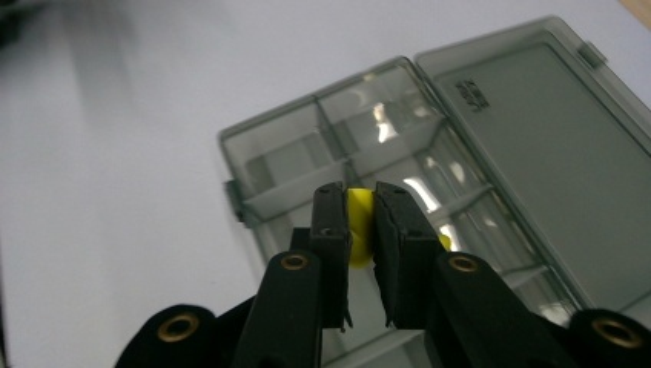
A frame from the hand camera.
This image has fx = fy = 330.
Query: In terms of distance to the camera, which is greater: point <631, 276> or point <49, 55>?
Result: Point <49, 55>
Query: From the camera, how far is point <455, 124>?
Result: 195 millimetres
Query: is point <112, 224> behind point <604, 269> depth-wise
Result: Yes
Query: Depth estimate for point <478, 249>, please.
Result: 208 millimetres
Query: I want to know how far point <462, 186> is from the camera.
Result: 221 millimetres
Query: Let me check the distance from point <604, 269> to point <49, 55>.
Result: 447 millimetres
